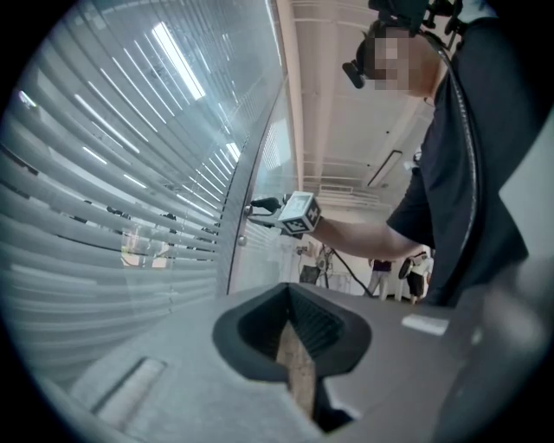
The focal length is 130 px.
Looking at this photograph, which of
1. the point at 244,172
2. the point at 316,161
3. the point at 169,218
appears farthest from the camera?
the point at 316,161

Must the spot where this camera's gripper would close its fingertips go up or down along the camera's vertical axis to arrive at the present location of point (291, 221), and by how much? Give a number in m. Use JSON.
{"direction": "up", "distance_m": 0.050}

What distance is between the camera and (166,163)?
172 mm

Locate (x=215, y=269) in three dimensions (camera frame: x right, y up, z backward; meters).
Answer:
(-0.175, -0.136, -0.320)

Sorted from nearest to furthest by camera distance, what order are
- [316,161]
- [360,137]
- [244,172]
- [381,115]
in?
[244,172] < [381,115] < [360,137] < [316,161]

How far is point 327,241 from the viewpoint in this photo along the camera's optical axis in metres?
0.346

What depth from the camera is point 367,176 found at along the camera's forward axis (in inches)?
118.21

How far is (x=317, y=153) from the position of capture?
111.28 inches

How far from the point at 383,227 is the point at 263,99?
0.751 m

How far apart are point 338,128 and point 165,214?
3.010 m

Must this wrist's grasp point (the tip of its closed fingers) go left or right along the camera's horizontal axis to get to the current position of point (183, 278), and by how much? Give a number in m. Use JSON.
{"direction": "left", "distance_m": 0.206}

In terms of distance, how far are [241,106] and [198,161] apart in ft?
0.939

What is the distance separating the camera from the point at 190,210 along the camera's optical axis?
0.242 metres

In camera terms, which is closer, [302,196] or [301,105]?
[302,196]

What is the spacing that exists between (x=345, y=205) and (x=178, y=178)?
12.004 ft

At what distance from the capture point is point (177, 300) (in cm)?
19.6

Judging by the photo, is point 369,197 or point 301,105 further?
point 369,197

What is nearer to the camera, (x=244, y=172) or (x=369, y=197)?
(x=244, y=172)

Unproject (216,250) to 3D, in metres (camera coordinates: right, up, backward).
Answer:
(-0.169, -0.084, -0.328)

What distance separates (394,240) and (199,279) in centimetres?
51.2

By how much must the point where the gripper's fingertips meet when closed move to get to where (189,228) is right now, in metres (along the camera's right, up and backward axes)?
(-0.196, 0.034, -0.130)

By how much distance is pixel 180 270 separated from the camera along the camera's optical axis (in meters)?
0.216

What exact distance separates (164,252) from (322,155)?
130.49 inches

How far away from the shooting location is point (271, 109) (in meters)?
0.569

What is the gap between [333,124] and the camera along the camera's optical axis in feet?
6.927

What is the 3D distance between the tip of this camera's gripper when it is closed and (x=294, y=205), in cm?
20.0

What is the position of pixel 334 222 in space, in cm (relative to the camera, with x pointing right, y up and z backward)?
(15.0, -0.9, -34.0)
